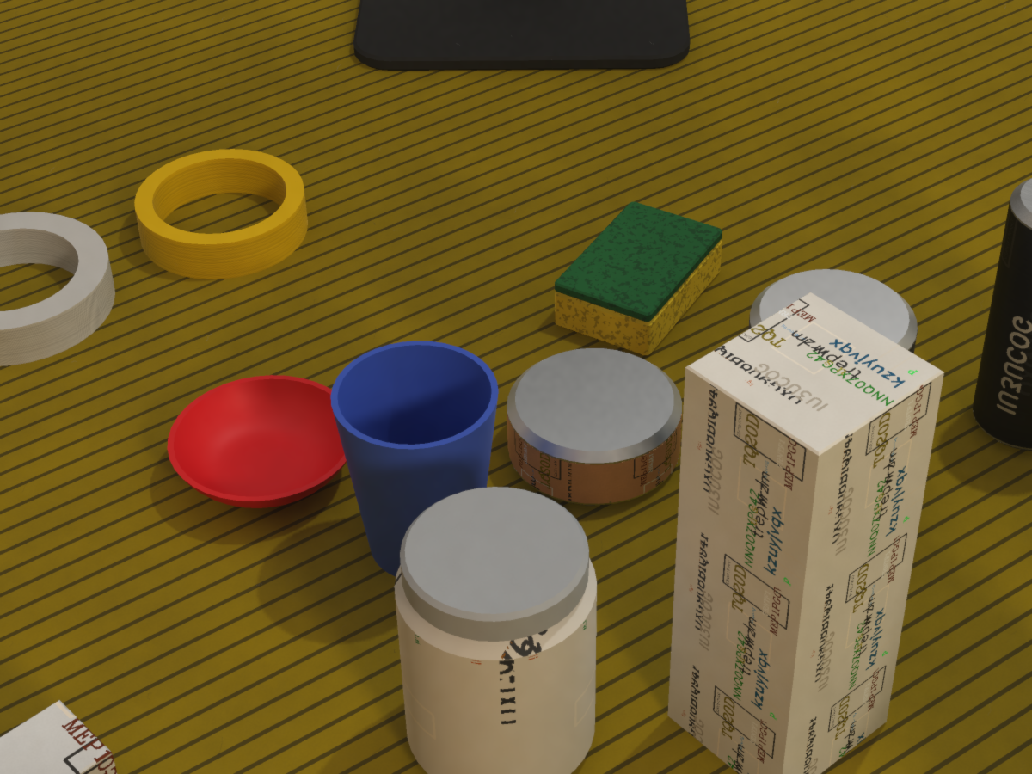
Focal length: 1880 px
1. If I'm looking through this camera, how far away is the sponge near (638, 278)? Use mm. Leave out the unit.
993
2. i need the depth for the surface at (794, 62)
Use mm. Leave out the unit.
1217
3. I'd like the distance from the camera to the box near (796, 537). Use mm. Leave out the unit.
672
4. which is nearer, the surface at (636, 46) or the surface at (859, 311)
surface at (859, 311)
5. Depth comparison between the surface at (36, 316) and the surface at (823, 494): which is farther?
surface at (36, 316)
